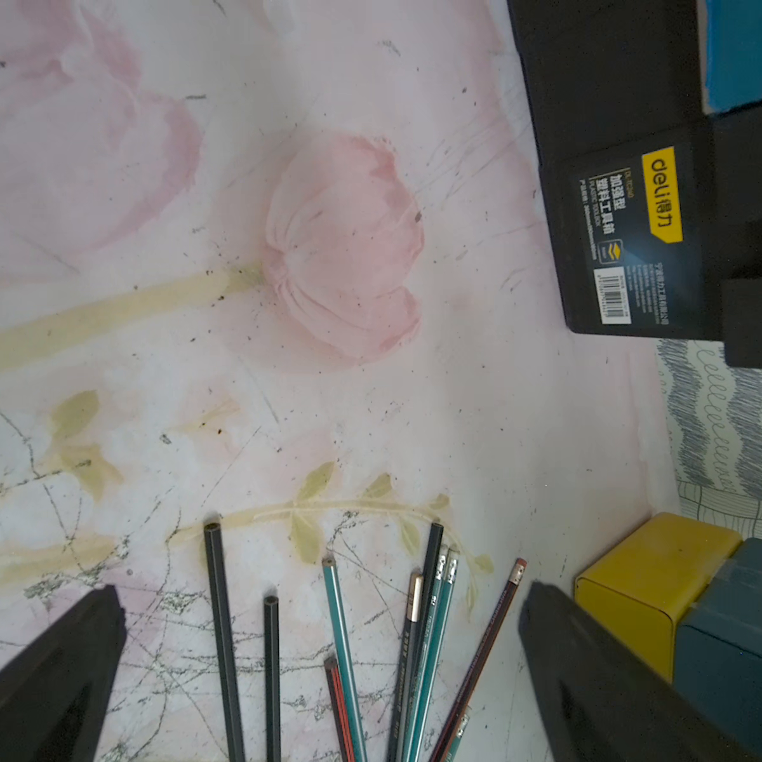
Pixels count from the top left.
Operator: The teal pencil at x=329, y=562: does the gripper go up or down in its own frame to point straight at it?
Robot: down
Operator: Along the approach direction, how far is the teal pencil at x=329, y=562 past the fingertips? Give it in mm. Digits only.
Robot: 95
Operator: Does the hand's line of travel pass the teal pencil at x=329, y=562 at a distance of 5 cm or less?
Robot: No
